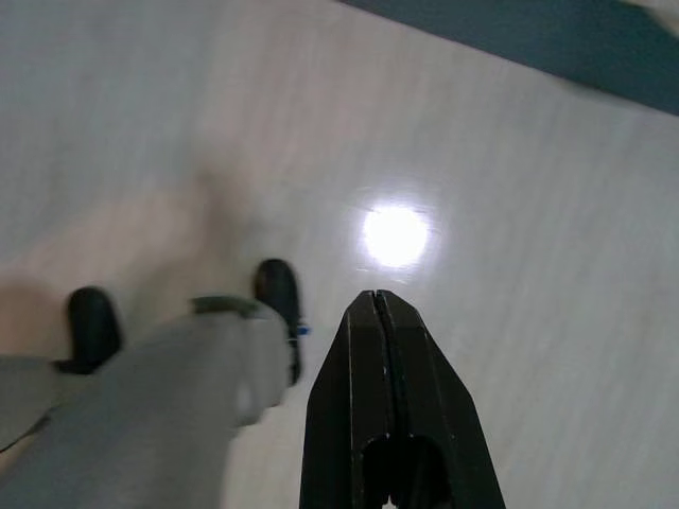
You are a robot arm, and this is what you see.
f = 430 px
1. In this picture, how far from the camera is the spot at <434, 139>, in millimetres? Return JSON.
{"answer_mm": 616}
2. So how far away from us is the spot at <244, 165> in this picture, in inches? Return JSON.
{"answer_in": 24.3}
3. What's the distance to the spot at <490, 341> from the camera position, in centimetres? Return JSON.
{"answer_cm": 64.6}
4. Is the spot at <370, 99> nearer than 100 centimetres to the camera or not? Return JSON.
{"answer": true}
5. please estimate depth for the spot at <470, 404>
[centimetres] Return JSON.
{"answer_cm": 7.4}
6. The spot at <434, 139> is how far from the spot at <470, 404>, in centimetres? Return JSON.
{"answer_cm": 58.5}
